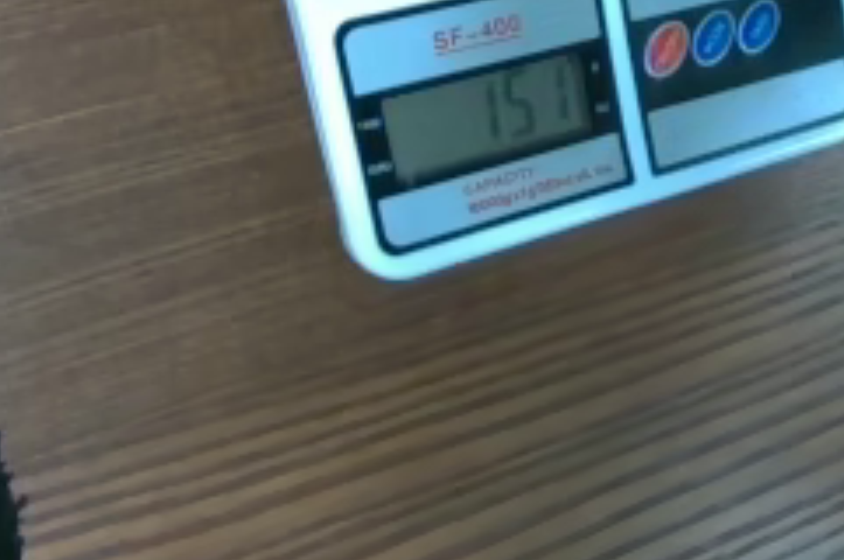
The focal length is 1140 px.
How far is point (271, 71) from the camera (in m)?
0.269
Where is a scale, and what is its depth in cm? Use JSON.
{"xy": [572, 61], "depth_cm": 27.9}
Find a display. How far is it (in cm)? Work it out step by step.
Location: (509, 110)
Opposite edges: (391, 144), (583, 90)
Size in pixels = sqrt((583 - 391)**2 + (144 - 90)**2) = 199 px
True size ~ 4.9 cm
Distance = focal length * true size / size in pixels = 1140 * 4.9 / 199 = 28.1 cm
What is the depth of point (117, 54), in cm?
25.6
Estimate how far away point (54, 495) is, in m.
0.246
